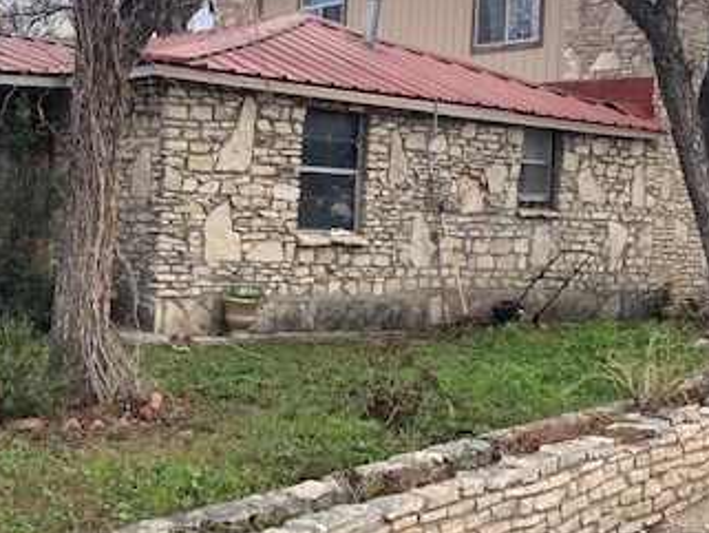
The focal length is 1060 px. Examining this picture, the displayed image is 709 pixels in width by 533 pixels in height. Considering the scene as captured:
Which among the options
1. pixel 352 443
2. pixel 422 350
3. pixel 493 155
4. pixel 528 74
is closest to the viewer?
pixel 352 443

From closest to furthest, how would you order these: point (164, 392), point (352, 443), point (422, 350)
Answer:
point (352, 443) → point (164, 392) → point (422, 350)

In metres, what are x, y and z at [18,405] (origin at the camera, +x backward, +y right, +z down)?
(-6.22, -2.00, 0.83)

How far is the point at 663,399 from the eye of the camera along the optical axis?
25.7 ft

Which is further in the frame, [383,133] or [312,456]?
[383,133]

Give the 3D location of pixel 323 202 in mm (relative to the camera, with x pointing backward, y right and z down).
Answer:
(-11752, -349, -714)

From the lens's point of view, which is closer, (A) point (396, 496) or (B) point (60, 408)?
(A) point (396, 496)

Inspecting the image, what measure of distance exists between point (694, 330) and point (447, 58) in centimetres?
496

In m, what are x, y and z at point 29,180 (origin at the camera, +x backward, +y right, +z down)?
(-10.51, -3.30, -0.87)

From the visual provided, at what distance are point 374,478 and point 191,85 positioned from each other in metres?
6.03

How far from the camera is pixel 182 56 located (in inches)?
406

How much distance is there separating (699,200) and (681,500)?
18.0 ft

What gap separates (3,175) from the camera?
10425mm

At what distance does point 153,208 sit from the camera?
33.8ft

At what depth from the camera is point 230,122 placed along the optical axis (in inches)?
419

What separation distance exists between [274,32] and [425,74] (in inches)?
78.1

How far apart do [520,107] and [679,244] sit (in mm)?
4141

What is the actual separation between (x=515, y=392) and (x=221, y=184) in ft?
13.3

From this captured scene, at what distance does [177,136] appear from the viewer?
10.3m

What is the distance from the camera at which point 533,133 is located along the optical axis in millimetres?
13868

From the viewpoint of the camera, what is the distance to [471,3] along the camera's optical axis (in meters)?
16.7

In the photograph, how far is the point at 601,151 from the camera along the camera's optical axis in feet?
47.9

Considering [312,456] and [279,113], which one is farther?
[279,113]
